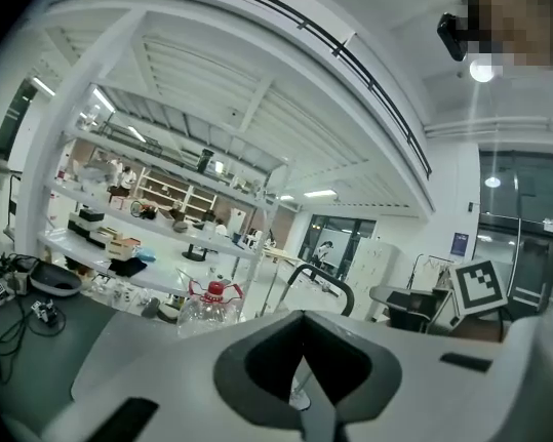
* **point (393, 161) distance to camera (m):** 1.67
* **nearest to cam (point (272, 217)|point (315, 174)):** point (272, 217)
* **camera depth of point (208, 123) (m):** 1.04
* **foreground pick, point (235, 108) vs point (350, 232):** point (235, 108)
